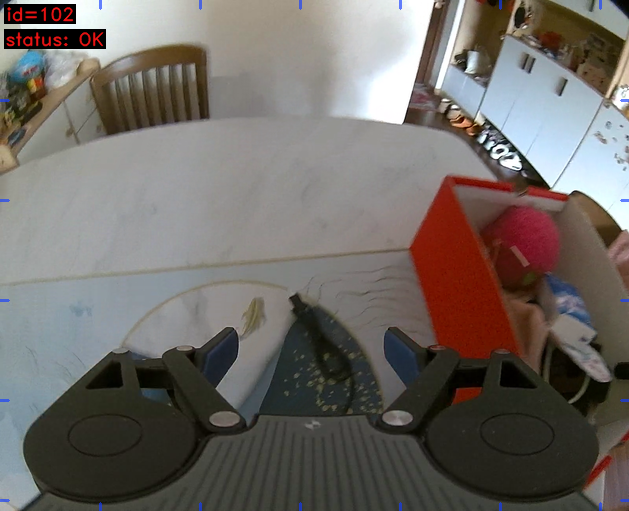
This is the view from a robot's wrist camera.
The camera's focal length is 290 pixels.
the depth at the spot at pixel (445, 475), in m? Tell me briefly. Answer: 0.040 meters or so.
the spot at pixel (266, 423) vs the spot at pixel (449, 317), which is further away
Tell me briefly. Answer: The spot at pixel (449, 317) is farther.
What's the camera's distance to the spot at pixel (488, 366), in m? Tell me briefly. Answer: Looks like 0.077 meters.
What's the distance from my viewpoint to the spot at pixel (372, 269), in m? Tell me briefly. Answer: Maybe 0.300 meters.
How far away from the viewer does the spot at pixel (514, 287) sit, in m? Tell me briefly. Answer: Its depth is about 0.252 meters.
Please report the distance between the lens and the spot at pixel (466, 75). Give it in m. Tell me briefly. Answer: Roughly 2.001 meters from the viewpoint.
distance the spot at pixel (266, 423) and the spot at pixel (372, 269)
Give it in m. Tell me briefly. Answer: Straight line: 0.254 meters.
